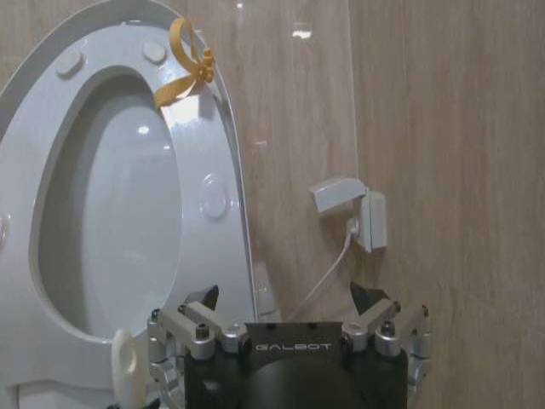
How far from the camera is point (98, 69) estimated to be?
0.42 m

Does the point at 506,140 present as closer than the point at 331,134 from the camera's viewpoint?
Yes

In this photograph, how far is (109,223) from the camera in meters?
0.42

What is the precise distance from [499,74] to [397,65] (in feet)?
0.75

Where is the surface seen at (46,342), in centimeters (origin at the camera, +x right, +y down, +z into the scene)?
(-29.9, 12.9, 35.1)

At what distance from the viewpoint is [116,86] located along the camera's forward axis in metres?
0.43

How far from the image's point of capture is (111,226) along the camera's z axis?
0.42m

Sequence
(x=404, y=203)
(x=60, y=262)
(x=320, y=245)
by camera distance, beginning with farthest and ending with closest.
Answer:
(x=320, y=245), (x=404, y=203), (x=60, y=262)

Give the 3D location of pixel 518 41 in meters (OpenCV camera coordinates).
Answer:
(0.251, -0.132, 0.286)

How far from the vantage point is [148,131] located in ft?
1.43

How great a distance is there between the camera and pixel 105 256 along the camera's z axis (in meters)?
0.42

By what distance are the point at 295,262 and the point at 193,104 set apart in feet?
1.39

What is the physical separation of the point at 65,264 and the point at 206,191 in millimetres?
225

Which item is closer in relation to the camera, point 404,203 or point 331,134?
point 404,203

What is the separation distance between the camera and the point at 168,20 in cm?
45.9

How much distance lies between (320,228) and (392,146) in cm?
24.5

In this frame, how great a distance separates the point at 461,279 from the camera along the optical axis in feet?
1.26
